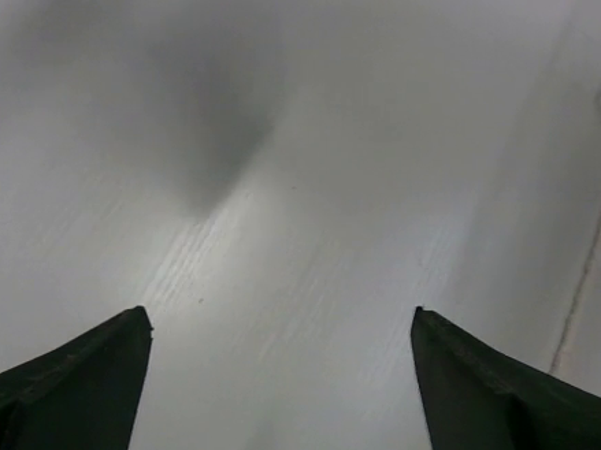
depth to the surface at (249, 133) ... 37 cm
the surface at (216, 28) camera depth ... 39 cm
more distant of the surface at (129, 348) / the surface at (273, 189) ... The surface at (273, 189)
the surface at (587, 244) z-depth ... 42 cm
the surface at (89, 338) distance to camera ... 12 cm
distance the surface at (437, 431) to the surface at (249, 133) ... 28 cm
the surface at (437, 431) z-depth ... 11 cm
